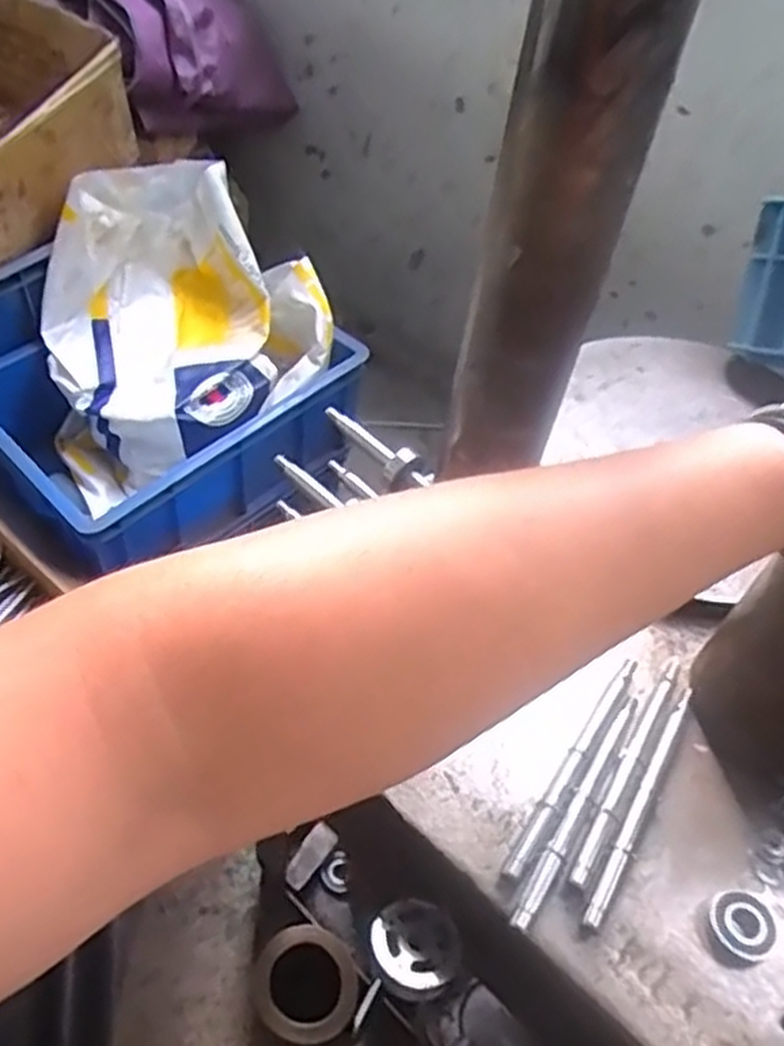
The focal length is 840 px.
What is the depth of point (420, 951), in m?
0.495
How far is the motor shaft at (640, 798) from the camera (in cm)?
48.2
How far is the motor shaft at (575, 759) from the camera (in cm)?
49.6
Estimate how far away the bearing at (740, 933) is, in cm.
44.1
